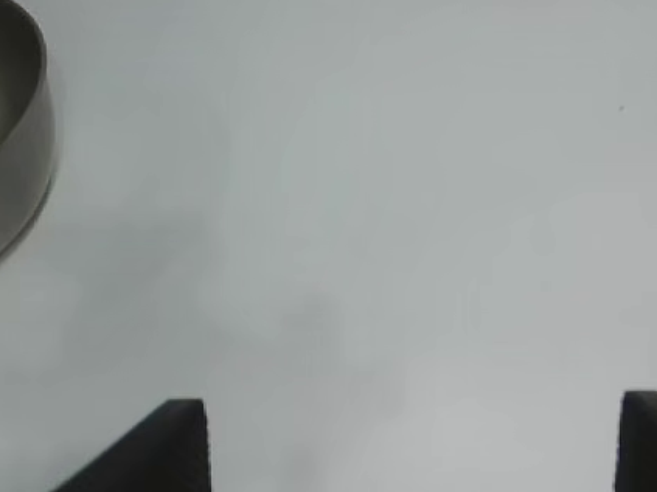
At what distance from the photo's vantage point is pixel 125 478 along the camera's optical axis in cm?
9.5

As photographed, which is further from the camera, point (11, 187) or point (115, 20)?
point (115, 20)

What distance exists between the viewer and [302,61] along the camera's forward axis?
1.728ft

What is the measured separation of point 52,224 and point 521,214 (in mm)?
248

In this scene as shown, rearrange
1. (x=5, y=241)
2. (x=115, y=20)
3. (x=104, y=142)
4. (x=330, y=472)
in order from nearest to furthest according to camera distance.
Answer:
(x=330, y=472), (x=5, y=241), (x=104, y=142), (x=115, y=20)

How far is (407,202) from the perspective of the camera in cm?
43.2

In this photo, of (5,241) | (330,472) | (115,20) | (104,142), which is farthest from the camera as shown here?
(115,20)

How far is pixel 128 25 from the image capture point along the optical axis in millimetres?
563

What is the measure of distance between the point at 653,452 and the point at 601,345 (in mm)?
273

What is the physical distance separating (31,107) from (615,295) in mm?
285

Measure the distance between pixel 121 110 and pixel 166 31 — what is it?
8.7 centimetres

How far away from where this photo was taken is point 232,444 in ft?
1.121

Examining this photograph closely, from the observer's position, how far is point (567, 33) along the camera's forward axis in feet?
1.753

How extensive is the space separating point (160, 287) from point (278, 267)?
2.29 inches

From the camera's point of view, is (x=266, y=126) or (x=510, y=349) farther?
(x=266, y=126)

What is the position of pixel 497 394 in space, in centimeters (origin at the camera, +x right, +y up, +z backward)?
(7.5, -6.6, -34.8)

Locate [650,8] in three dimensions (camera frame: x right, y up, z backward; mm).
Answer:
(227, 168, -551)

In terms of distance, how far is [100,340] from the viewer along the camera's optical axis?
1.254 ft

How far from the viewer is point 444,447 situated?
0.333 meters

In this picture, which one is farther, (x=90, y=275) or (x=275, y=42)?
(x=275, y=42)

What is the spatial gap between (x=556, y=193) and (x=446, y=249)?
75 millimetres

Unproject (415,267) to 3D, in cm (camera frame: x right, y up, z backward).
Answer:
(4.4, -1.1, -40.1)

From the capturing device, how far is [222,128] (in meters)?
0.483
